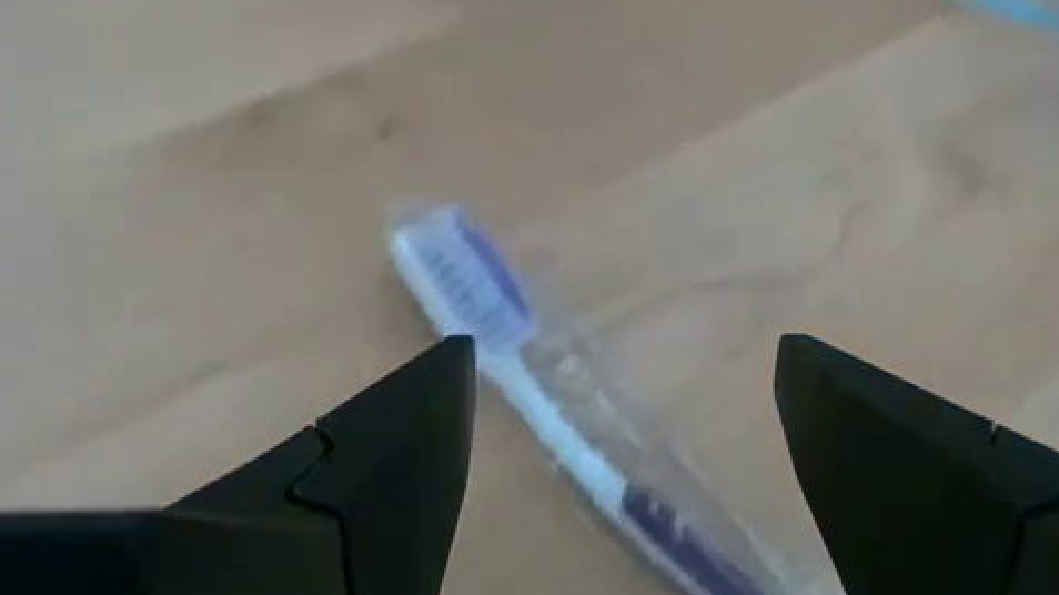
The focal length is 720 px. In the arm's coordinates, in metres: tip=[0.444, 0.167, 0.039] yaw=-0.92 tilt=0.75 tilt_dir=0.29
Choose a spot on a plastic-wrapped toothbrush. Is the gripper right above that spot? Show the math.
Plastic-wrapped toothbrush: pixel (465, 285)
Where the gripper would land: (552, 388)
Offset right in the image: about -0.019 m
Offset up in the image: about 0.017 m
Image right, in the arm's axes = (cos(yaw), sin(yaw)) = (cos(-0.92), sin(-0.92)) = (0.606, -0.796)
Image up, in the arm's axes = (-sin(yaw), cos(yaw)) = (0.796, 0.606)
Move = offset right * image right + offset up * image up = -0.019 * (0.606, -0.796) + 0.017 * (0.796, 0.606) = (0.002, 0.025) m
New position = tip + move = (0.444, 0.167) + (0.002, 0.025) = (0.446, 0.192) m
Distance to move = sqrt(0.002^2 + 0.025^2) = 0.025 m
Lined up (within 0.02 m)? 0.025 >= 0.02, so no
